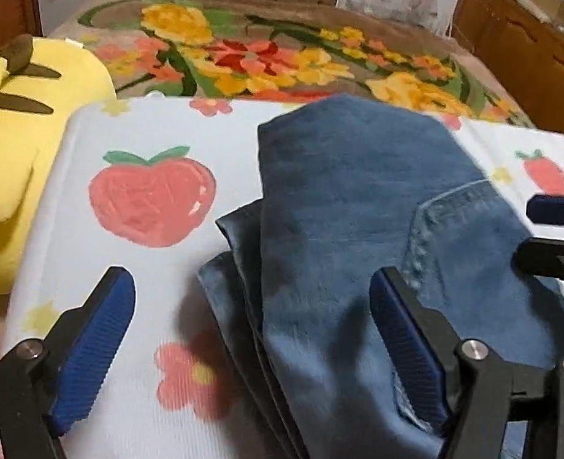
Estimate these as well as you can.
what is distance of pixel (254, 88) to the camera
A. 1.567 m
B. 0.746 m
B. 0.746 m
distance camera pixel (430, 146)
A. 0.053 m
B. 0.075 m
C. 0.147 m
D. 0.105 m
C. 0.147 m
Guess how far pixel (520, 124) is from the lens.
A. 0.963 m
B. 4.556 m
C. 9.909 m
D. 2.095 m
A. 0.963 m
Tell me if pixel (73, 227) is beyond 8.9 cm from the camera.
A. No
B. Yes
B. Yes
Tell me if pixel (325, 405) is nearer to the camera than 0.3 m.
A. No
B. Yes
B. Yes
